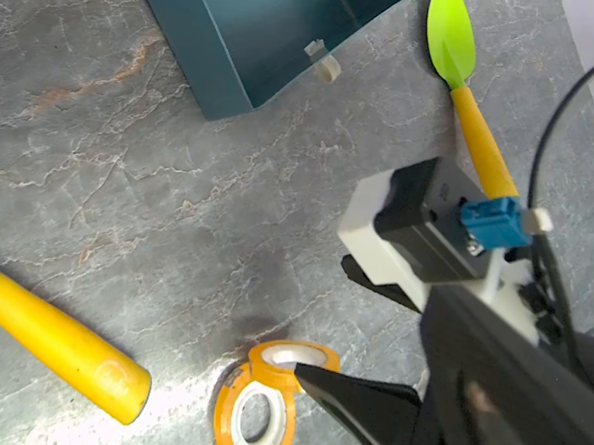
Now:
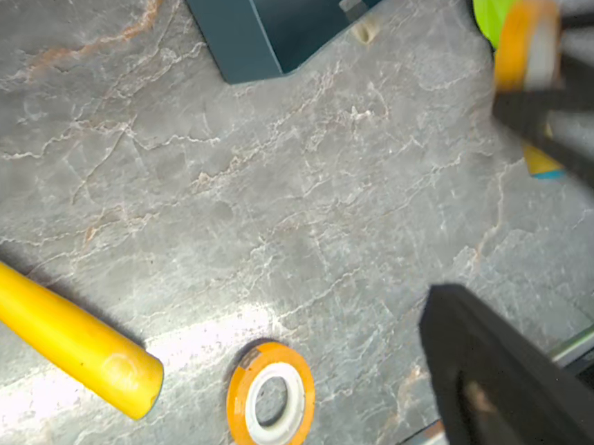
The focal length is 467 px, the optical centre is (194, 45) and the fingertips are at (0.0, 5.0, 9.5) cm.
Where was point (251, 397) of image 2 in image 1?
[236, 413]
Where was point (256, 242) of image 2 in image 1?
[236, 264]
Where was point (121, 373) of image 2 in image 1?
[112, 379]
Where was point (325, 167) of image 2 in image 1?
[297, 196]
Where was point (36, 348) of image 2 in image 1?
[36, 356]
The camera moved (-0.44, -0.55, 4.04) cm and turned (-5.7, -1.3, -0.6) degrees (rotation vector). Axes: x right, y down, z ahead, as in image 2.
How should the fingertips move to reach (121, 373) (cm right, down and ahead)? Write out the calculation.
Match in image 1: (112, 379)
Lens distortion: small
Without the rotation = (112, 379) rotated by (5.7, 1.3, 0.6) degrees = (125, 311)
Shift in y = 311 - 373 = -62 px
Pixels from centre = 311 - 45 = 266 px
Depth = (focal length * move down - pixels from centre * move ahead) / shift = (467 * (-0.55) - 266 * 4.04) / (-62) = (-256.85 - 1074.64) / (-62) = -1331.49 / (-62) = 21.5 cm
Right of the camera ~ -3.4 cm
Down from the camera ~ 14.2 cm
From the fingertips = (right, down, depth) - fingertips = (-3.4, 14.2, 21.5) - (0.0, 5.0, 9.5) = (-3.4, 9.2, 12.0) cm
If I closed now, would that point be between the fingertips? no
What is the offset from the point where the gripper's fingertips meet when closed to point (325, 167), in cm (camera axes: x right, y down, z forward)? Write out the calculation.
Match in image 1: (297, 196)
Lens distortion: small
Without the rotation = (297, 196) rotated by (5.7, 1.3, 0.6) degrees = (304, 148)
Shift in x = 304 - 325 = -21 px
Pixels from centre = 304 - 194 = 110 px
Depth = (focal length * move right - pixels from centre * move ahead) / shift = (467 * (-0.44) - 110 * 4.04) / (-21) = (-205.48 - 444.4) / (-21) = -649.88 / (-21) = 30.9 cm
Right of the camera ~ 8.6 cm
Down from the camera ~ 7.6 cm
From the fingertips = (right, down, depth) - fingertips = (8.6, 7.6, 30.9) - (0.0, 5.0, 9.5) = (8.6, 2.6, 21.4) cm
If I closed now, would that point be between the fingertips? no
